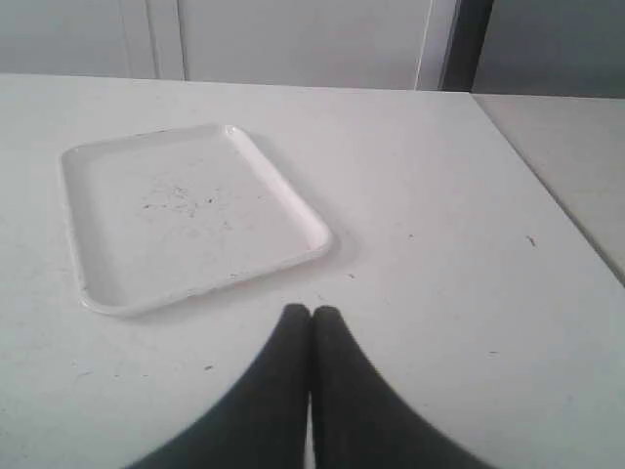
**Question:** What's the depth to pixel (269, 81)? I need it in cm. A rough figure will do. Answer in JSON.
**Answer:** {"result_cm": 112}

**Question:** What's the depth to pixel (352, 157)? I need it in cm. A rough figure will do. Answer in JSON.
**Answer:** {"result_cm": 53}

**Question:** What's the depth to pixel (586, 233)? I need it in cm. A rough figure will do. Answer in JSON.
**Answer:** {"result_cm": 45}

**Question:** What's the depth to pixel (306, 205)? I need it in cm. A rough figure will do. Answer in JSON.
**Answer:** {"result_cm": 44}

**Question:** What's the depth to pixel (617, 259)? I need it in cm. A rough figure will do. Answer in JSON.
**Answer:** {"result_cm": 42}

